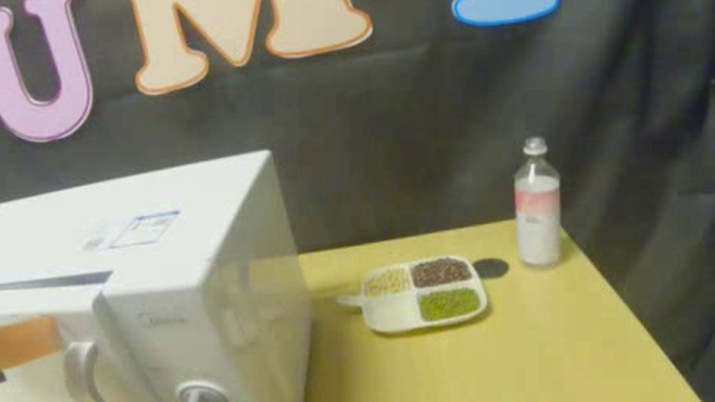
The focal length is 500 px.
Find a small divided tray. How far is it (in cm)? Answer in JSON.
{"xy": [419, 295], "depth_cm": 63.8}
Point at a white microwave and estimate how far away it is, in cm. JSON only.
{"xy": [147, 256], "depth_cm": 34.0}
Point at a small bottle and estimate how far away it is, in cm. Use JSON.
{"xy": [539, 201], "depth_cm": 61.3}
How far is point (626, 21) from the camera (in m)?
0.635
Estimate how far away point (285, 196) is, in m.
0.787
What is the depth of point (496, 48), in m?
0.680
